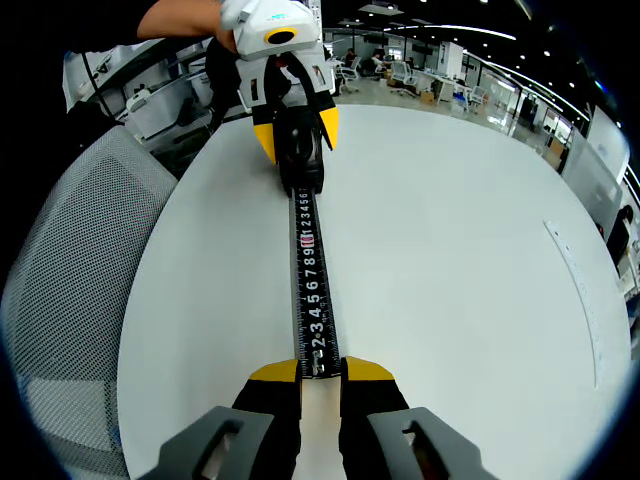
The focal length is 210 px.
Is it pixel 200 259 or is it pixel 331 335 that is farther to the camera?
pixel 200 259

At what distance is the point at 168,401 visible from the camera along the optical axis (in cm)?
10.2

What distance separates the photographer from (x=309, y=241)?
16.8 centimetres

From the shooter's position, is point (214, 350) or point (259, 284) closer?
point (214, 350)

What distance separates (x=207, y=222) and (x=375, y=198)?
0.586 ft

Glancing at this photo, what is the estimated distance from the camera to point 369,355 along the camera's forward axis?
126 mm

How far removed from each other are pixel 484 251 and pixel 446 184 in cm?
10.0

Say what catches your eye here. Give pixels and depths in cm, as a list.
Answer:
- case [301,145]: 18.7 cm
- blade [308,301]: 13.4 cm

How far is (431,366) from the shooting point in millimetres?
117

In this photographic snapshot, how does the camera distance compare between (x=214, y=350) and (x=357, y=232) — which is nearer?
(x=214, y=350)

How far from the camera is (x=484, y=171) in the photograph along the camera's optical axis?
0.799 feet

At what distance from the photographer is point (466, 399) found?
0.319ft

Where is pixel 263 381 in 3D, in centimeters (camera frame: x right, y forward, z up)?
(-2.5, 7.6, -5.4)

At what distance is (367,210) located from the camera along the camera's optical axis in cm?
19.7

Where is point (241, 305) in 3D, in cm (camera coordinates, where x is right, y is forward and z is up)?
(-6.1, 15.0, -3.9)

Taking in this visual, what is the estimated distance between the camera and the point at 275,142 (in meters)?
0.20

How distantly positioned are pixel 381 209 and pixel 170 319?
0.723 feet

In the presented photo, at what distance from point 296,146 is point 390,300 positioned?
16.3 cm
